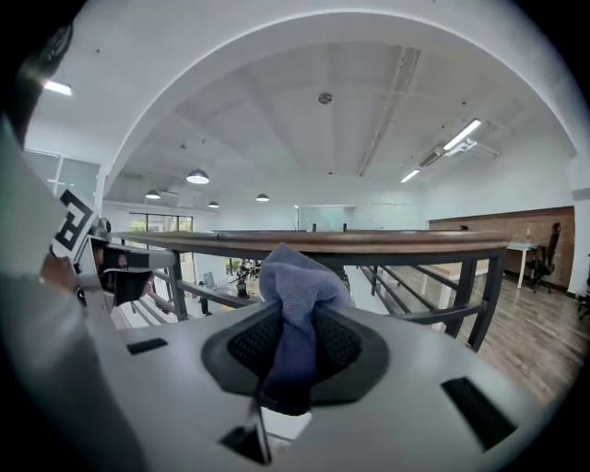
Query: Distance from camera: which is greater, the handrail near (369, 243) or the spot at (415, 194)?
Result: The spot at (415, 194)
Query: I want to know how far the spot at (261, 134) is from the camera.
Result: About 340 cm
Query: What's the distance from my viewpoint to the spot at (356, 189)?
Result: About 603 cm
Query: Give me the range from the camera to the spot at (289, 225).
Result: About 731 cm
Query: the camera and the spot at (266, 117) less than 130 cm apart?
Result: No
